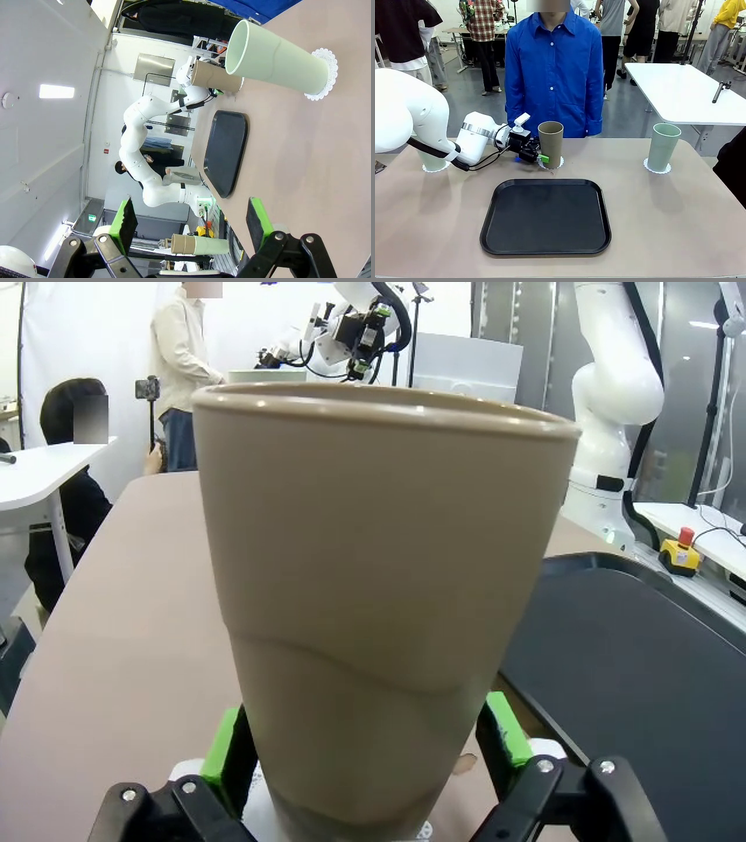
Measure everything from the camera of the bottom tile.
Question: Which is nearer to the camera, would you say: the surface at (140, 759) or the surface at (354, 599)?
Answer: The surface at (354, 599).

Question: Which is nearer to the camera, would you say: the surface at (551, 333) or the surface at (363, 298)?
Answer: The surface at (363, 298).

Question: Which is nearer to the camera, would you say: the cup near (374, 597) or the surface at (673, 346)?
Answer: The cup near (374, 597).

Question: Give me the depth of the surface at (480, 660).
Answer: 76 mm.

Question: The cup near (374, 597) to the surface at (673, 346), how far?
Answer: 3306 mm.

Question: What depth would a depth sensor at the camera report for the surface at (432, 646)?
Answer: 68 mm.

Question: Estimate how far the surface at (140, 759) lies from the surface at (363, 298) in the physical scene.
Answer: 738 mm.

